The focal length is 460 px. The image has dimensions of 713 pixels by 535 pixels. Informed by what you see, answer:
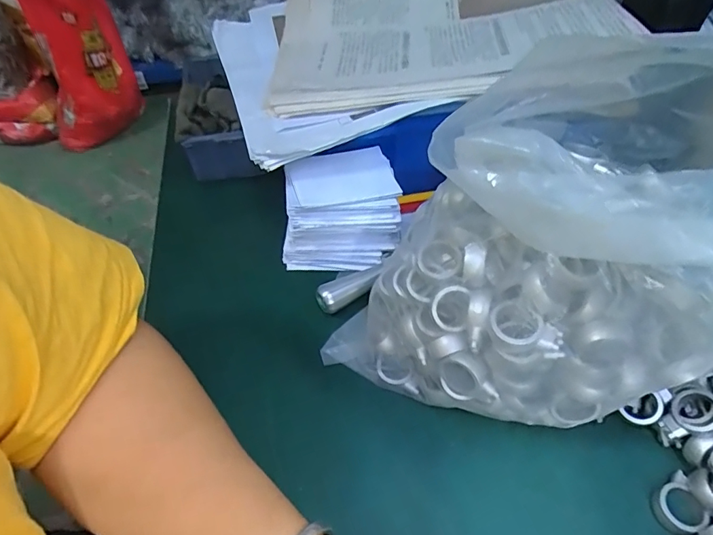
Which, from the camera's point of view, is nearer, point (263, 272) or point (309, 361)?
point (309, 361)

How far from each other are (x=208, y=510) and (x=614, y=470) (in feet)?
0.766

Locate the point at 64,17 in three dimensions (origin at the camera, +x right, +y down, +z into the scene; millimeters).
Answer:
(-1456, -1243, 2308)

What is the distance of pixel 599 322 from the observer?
8.79 inches

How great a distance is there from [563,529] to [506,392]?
94 mm

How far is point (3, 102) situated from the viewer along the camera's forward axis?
2224mm

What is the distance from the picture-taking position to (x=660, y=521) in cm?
26.1

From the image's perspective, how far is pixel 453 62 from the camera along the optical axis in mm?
352

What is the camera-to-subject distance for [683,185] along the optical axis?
157 millimetres

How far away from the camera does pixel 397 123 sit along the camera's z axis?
347mm

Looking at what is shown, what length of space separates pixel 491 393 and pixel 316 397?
130 mm

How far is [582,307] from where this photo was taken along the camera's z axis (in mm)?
219

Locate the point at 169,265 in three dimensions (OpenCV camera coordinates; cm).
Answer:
(-15.7, -0.1, 38.8)

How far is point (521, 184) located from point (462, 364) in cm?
11.1

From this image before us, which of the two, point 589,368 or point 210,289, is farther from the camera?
point 210,289

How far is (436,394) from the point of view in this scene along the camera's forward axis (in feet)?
0.946

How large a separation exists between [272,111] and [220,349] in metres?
0.187

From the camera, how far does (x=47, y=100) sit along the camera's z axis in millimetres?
2309

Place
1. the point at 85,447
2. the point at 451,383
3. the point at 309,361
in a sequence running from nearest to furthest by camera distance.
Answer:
the point at 85,447
the point at 451,383
the point at 309,361

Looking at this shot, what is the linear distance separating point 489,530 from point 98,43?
243.0 centimetres

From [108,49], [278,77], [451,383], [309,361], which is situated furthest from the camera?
[108,49]

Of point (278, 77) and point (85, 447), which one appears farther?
point (278, 77)

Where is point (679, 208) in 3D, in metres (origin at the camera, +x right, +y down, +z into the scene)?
(0.111, -0.020, 0.159)
